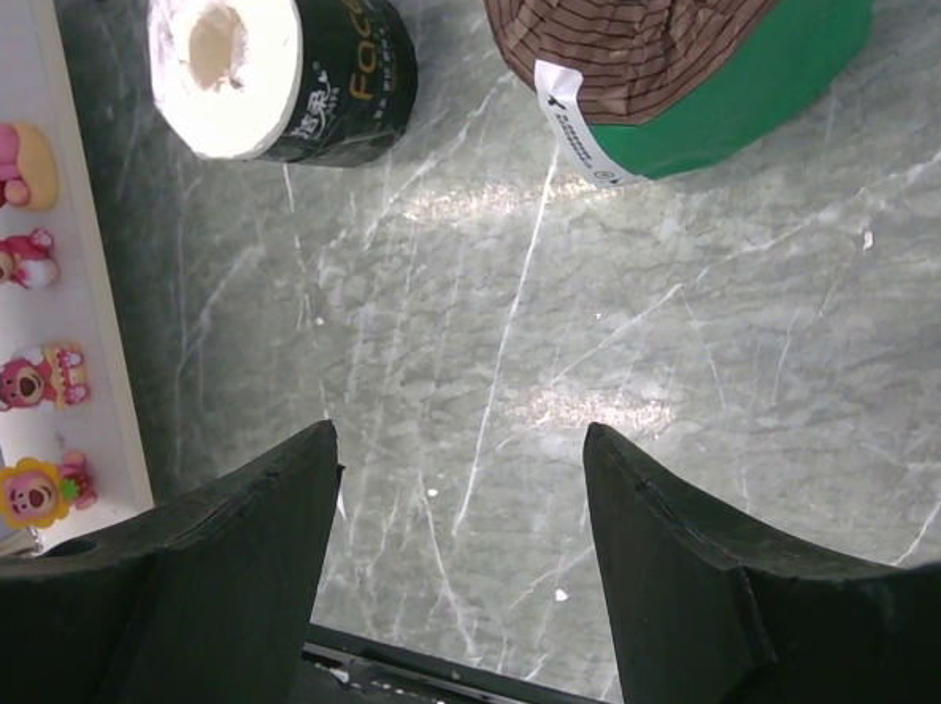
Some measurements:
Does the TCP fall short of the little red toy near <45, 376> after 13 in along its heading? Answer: no
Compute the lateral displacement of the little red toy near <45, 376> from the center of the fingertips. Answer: 32.0 cm to the left
